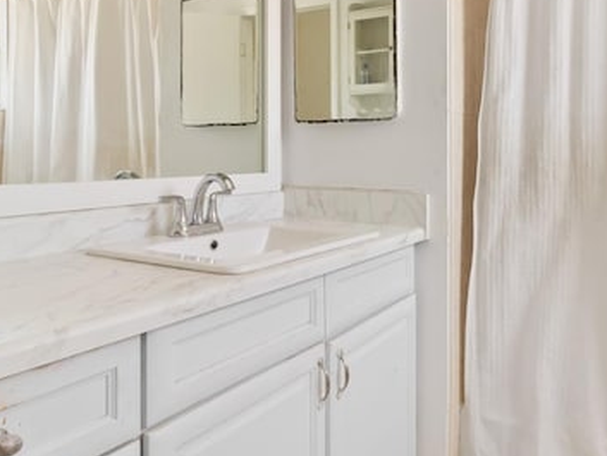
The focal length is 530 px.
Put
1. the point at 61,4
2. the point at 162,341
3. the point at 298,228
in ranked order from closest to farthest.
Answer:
the point at 162,341, the point at 61,4, the point at 298,228

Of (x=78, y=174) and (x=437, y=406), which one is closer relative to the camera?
(x=78, y=174)

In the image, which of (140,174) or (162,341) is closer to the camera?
(162,341)

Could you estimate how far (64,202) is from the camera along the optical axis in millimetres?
1322

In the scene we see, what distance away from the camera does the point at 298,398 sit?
1.18 meters

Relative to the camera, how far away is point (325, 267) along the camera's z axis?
117 centimetres

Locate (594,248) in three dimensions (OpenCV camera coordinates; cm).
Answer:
(80, 6, 136)

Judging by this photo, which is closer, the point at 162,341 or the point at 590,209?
the point at 162,341

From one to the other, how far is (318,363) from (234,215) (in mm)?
646

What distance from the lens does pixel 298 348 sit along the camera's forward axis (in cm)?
117

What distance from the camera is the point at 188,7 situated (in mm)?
1577

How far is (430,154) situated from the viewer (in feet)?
4.98

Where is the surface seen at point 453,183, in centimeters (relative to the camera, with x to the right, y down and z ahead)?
(45, -13, 153)

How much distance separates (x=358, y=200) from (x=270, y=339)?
694mm

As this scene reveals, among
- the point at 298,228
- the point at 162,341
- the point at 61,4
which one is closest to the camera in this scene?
the point at 162,341

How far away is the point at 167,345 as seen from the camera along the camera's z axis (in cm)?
90

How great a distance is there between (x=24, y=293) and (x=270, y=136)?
3.27 feet

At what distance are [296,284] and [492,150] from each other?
0.73 m

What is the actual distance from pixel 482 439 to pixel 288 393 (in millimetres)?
768

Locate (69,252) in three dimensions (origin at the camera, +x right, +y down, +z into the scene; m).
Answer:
(-0.52, 0.05, 1.33)

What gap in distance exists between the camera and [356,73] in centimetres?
164

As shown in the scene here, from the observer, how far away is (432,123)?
1.50m

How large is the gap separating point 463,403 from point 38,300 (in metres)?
1.24
